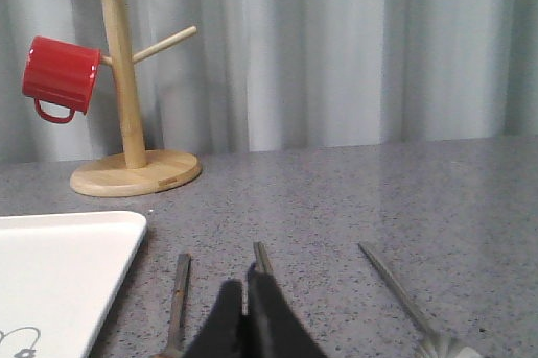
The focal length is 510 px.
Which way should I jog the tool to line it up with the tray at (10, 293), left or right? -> left
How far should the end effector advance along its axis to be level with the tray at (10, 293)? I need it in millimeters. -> about 209 mm
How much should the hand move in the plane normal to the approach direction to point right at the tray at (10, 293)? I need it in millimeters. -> left: 163 mm, then down: 133 mm
